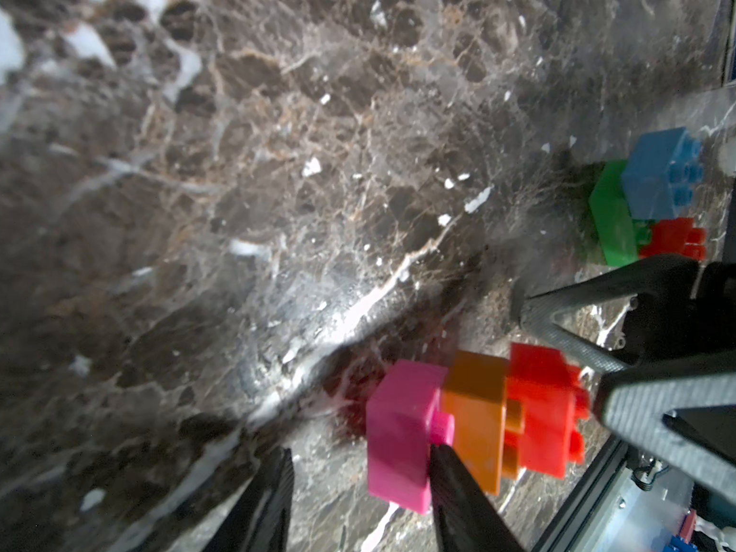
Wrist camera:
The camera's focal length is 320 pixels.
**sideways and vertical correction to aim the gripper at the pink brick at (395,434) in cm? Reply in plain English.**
Pointing the fingers straight at the pink brick at (395,434) calls for a shift of 1.2 cm to the right and 0.6 cm up.

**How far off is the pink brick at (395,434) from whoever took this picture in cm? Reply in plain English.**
Looking through the camera, the pink brick at (395,434) is about 9.5 cm away.

